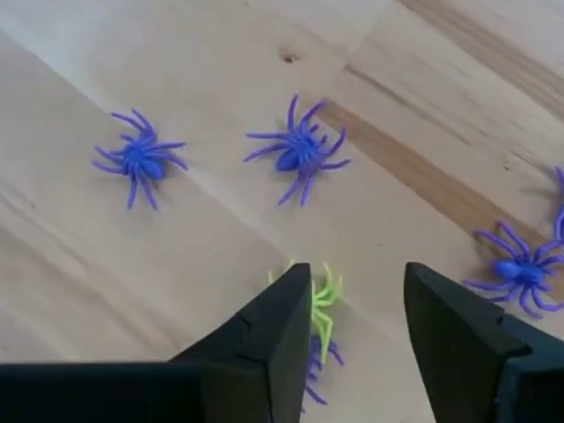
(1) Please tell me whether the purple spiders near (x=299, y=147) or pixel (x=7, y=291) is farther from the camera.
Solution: pixel (x=7, y=291)
